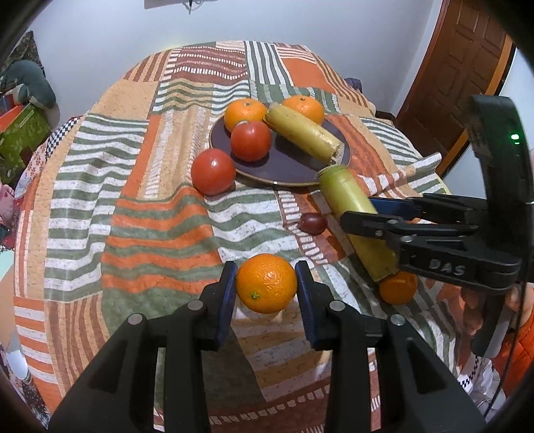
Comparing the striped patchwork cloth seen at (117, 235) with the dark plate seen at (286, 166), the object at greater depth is the dark plate.
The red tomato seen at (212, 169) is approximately 4.4 centimeters in width.
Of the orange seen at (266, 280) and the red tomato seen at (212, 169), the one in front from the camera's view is the orange.
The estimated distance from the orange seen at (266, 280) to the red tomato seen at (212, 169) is 12.7 centimeters.
